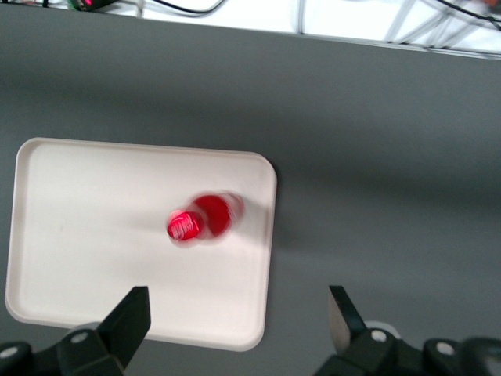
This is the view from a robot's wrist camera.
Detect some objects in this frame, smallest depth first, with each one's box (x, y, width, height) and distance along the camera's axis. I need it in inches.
1. red plastic bottle: [167, 193, 77, 48], 10.6 in
2. white tray: [5, 139, 271, 212], 17.2 in

